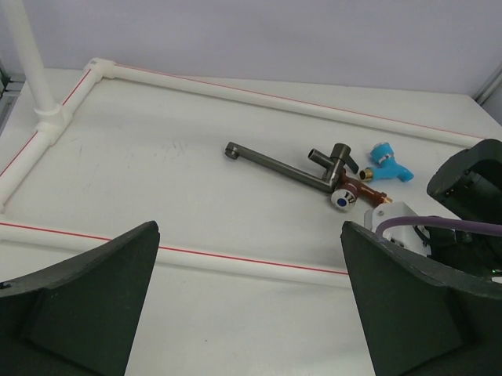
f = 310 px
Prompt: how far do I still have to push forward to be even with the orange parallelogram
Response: Not found

Prompt: Find the long dark metal tap. Give the pixel, then the depth in mm.
Response: [286, 166], 523 mm

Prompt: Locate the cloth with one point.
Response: Not in frame

